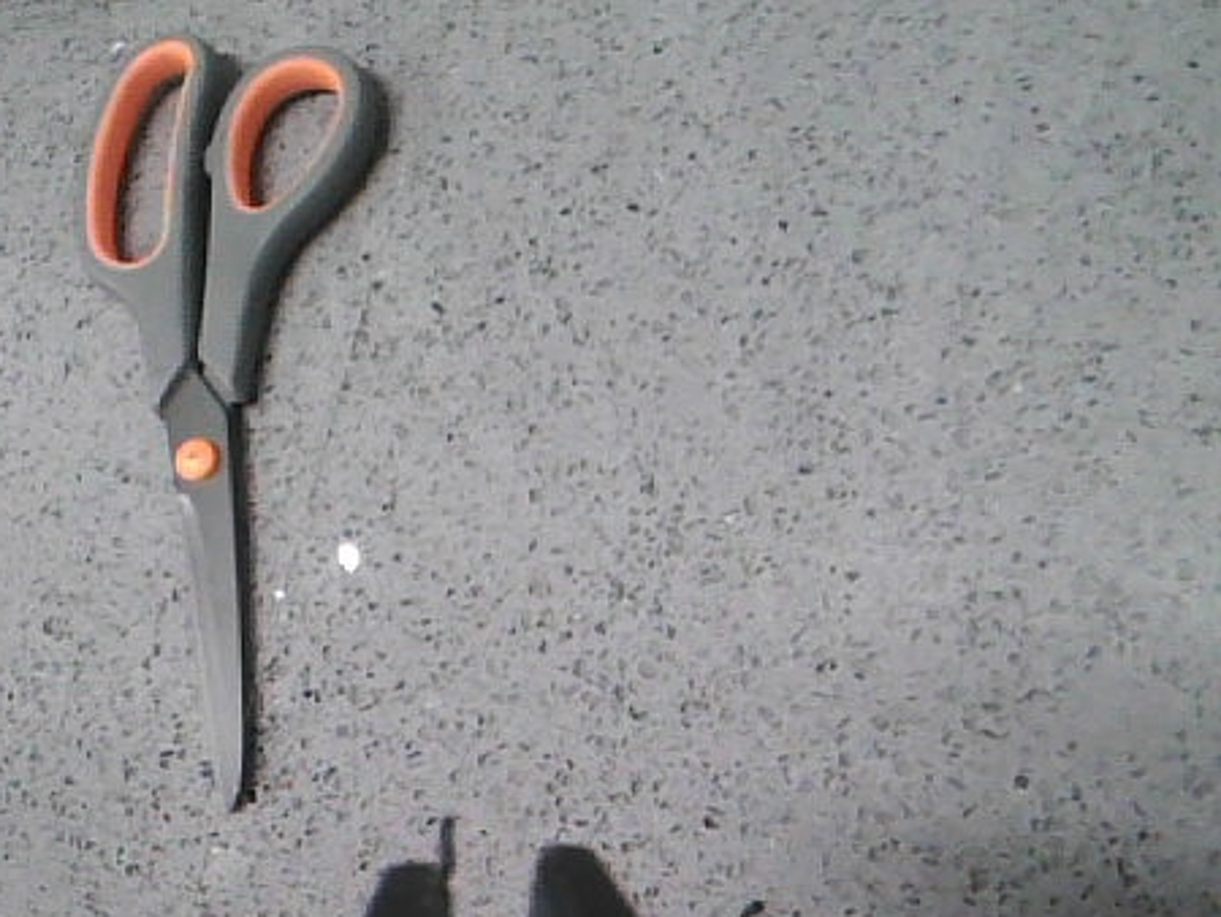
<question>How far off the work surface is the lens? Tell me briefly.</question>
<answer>The lens's height over the work surface is 0.251 meters.</answer>
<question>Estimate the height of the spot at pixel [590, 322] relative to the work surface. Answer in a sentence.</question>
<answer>Measured up from the work surface, the spot at pixel [590, 322] is at 0.000 meters.</answer>
